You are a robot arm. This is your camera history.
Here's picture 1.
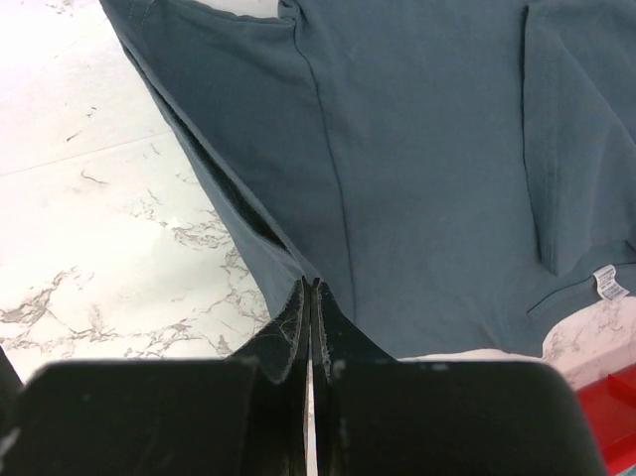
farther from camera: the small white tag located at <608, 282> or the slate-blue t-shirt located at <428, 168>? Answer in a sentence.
When the small white tag located at <608, 282> and the slate-blue t-shirt located at <428, 168> are compared by camera distance, the farther is the small white tag.
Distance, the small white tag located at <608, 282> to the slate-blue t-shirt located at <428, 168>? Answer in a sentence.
The segment joining the small white tag located at <608, 282> and the slate-blue t-shirt located at <428, 168> has a length of 0.208 m.
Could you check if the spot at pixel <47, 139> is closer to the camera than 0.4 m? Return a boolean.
true
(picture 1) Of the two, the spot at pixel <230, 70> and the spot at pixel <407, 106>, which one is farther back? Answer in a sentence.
Of the two, the spot at pixel <230, 70> and the spot at pixel <407, 106>, the farther is the spot at pixel <407, 106>.
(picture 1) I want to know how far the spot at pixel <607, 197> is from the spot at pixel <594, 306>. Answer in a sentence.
The distance of the spot at pixel <607, 197> from the spot at pixel <594, 306> is about 0.112 m.
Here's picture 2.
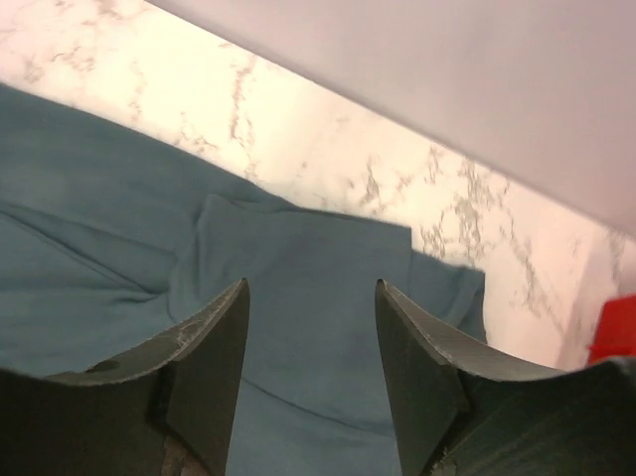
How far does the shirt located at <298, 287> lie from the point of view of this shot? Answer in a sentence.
The distance from the camera to the shirt located at <298, 287> is 0.340 m.
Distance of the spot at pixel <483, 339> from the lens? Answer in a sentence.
From where the picture was taken, the spot at pixel <483, 339> is about 0.349 m away.
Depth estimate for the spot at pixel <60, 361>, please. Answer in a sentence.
From the look of it, the spot at pixel <60, 361> is 0.308 m from the camera.
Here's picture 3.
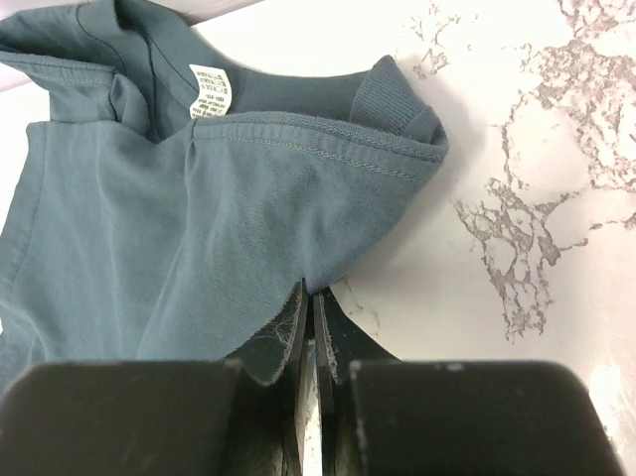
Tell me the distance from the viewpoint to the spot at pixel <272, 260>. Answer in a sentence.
The z-distance from the camera to the spot at pixel <272, 260> is 0.154 m.
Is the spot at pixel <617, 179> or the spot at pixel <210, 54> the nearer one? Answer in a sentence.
Between the spot at pixel <617, 179> and the spot at pixel <210, 54>, the lens is nearest to the spot at pixel <617, 179>.
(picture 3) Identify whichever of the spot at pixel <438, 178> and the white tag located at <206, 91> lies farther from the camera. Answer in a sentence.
Looking at the spot at pixel <438, 178> and the white tag located at <206, 91>, the one further back is the white tag located at <206, 91>.
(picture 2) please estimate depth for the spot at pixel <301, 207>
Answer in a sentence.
Relative to the camera, the spot at pixel <301, 207> sits at a depth of 0.365 m.
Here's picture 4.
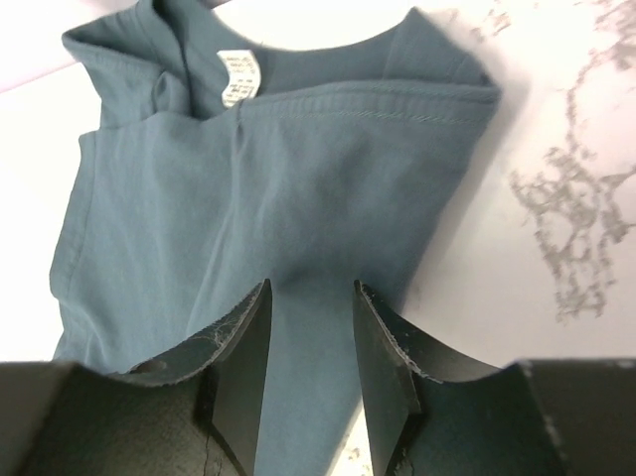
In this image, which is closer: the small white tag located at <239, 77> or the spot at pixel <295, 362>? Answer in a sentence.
Looking at the small white tag located at <239, 77> and the spot at pixel <295, 362>, what sits nearer the lens is the spot at pixel <295, 362>.
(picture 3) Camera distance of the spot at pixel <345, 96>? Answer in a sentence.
The spot at pixel <345, 96> lies at roughly 0.154 m from the camera.
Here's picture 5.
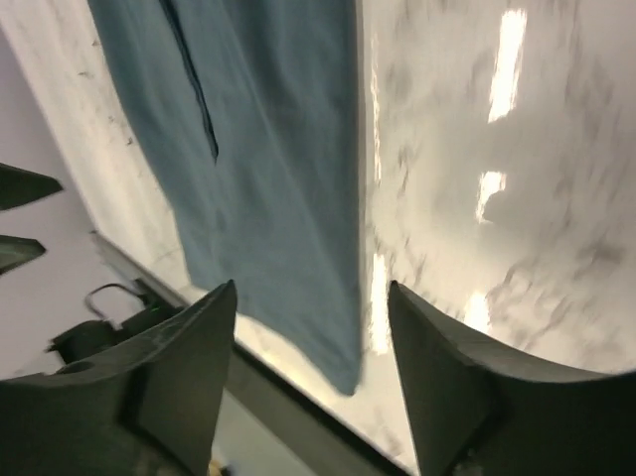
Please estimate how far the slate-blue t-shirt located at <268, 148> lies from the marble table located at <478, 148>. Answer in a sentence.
The segment joining the slate-blue t-shirt located at <268, 148> and the marble table located at <478, 148> has a length of 0.119 m.
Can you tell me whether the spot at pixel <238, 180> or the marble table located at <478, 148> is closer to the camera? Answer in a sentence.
Of the spot at pixel <238, 180> and the marble table located at <478, 148>, the shallower in depth is the marble table located at <478, 148>.
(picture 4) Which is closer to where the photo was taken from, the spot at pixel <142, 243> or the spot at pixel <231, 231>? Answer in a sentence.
Weighing the spot at pixel <142, 243> against the spot at pixel <231, 231> for camera distance, the nearer is the spot at pixel <231, 231>.
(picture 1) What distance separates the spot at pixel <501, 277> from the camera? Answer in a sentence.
The camera is separated from the spot at pixel <501, 277> by 0.298 m.
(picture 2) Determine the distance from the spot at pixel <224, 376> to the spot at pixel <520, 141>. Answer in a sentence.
Measured point to point, the spot at pixel <224, 376> and the spot at pixel <520, 141> are 0.355 m apart.
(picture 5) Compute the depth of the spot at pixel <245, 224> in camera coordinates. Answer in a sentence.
The z-distance from the camera to the spot at pixel <245, 224> is 0.277 m.
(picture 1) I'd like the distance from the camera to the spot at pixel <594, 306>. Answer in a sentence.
From the look of it, the spot at pixel <594, 306> is 0.344 m from the camera.
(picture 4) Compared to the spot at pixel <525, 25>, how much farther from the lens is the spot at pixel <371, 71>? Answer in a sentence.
Taking the spot at pixel <525, 25> as the reference, the spot at pixel <371, 71> is farther away by 0.028 m.
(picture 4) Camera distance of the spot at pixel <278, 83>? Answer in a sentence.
The spot at pixel <278, 83> is at a depth of 0.178 m.
